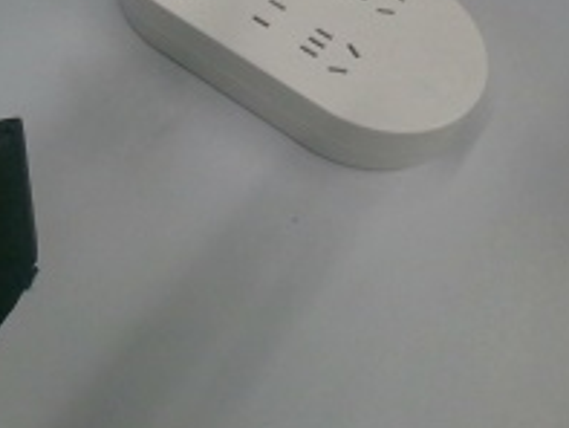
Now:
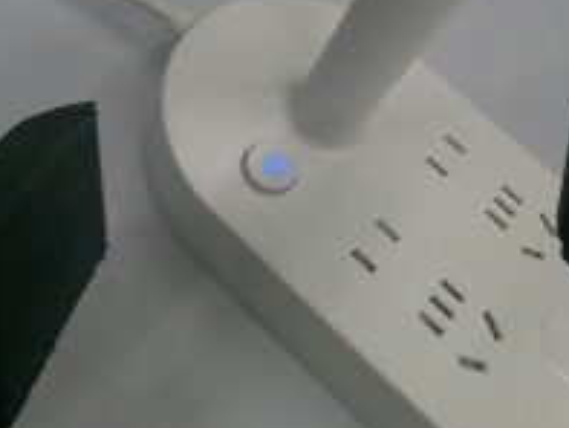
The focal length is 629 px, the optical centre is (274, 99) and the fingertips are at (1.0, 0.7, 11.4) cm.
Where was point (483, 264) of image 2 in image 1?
[348, 19]
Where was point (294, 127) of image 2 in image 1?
out of view
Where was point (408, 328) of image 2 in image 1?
[292, 54]
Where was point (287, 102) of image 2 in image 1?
out of view
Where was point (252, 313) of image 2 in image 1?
[194, 73]
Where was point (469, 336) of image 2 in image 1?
[336, 56]
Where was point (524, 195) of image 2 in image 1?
out of view
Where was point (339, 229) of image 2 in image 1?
[243, 6]
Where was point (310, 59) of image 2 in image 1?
out of view
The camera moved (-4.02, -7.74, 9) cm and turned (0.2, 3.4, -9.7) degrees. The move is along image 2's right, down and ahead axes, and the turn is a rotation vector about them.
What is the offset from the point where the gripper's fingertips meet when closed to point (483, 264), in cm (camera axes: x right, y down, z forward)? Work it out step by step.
In image 1: (348, 19)
Lens distortion: small
Without the rotation = (348, 19) rotated by (-0.2, -3.4, 9.7) degrees = (323, 32)
Disparity in y = 32 - 264 = -232 px
Pixels from centre = 32 - 99 = -67 px
Depth = (focal length × move down - pixels from centre × move ahead) / disparity = (629 × (-7.74) - (-67) × 9) / (-232) = (-4868.46 - (-603)) / (-232) = -4265.46 / (-232) = 18.4 cm
Right of the camera = (x - centre x) × depth / focal length = (483 - 274) × 18.4 / 629 = 6.1 cm
Down from the camera = (y - centre y) × depth / focal length = (264 - 99) × 18.4 / 629 = 4.8 cm
Offset = (right, down, depth) - fingertips = (6.1, 4.8, 18.4) - (1.0, 0.7, 11.4) = (5.1, 4.1, 7.0) cm
If I closed now, would that point be between the fingertips? no
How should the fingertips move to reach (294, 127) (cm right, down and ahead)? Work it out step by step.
In image 1: out of view, so can't triangulate
Estimated depth ≈ 18.7 cm
Right of the camera = (x - centre x) × depth / focal length = (294 - 274) × 18.7 / 629 = 0.6 cm
Down from the camera = (y - centre y) × depth / focal length = (127 - 99) × 18.7 / 629 = 0.8 cm
Offset = (right, down, depth) - fingertips = (0.6, 0.8, 18.7) - (1.0, 0.7, 11.4) = (-0.4, 0.1, 7.3) cm
If I closed now, would that point be between the fingertips? no
